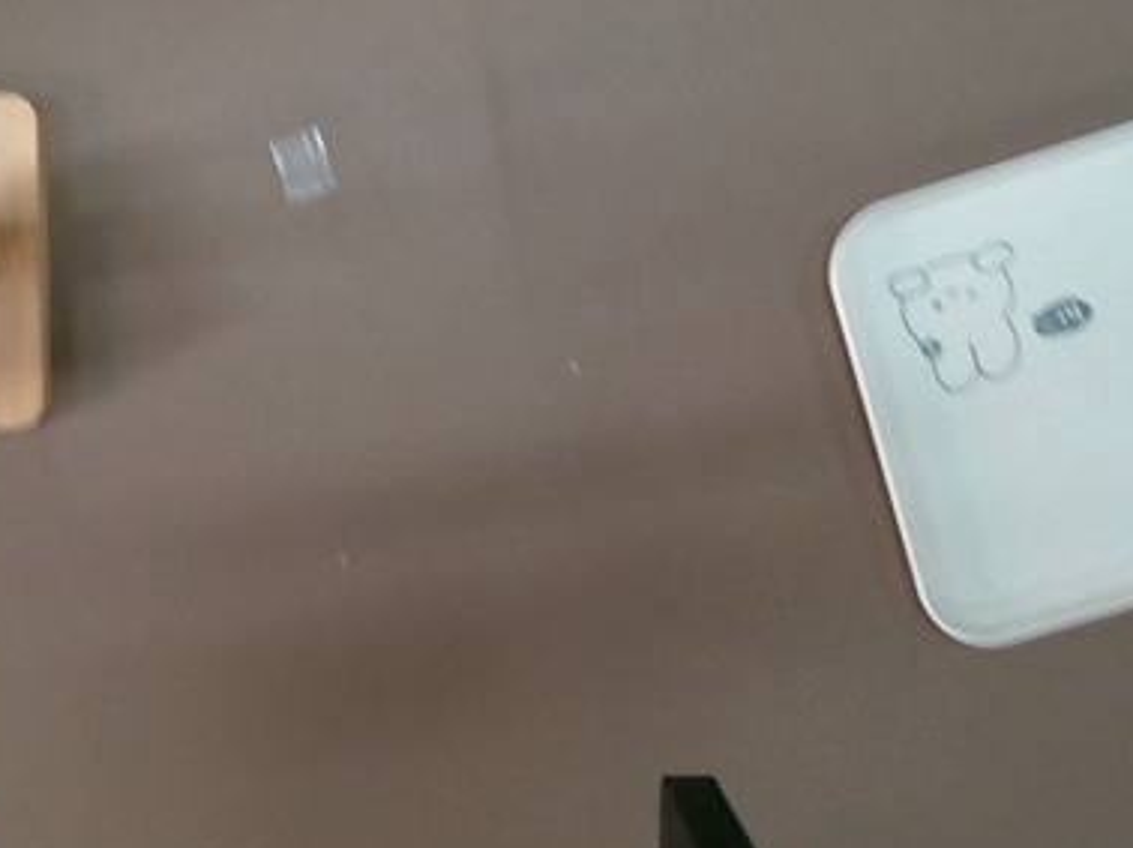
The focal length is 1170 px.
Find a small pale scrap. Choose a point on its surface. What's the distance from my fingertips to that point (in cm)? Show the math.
Where the fingertips would meet: pixel (326, 809), depth ≈ 16.4 cm
Small pale scrap: pixel (301, 154), depth ≈ 55.4 cm
Forward = object depth - fingertip depth = 55.4 - 16.4 = 39.0 cm
Right of the fingertips ≈ -3.6 cm
Down from the fingertips ≈ -16.5 cm
Distance = √(forward² + right² + down²) = √(39.0² + (-3.6)² + (-16.5)²) = 42.5 cm
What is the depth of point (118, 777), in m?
0.584
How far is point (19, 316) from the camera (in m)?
0.558
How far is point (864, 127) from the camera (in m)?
0.541
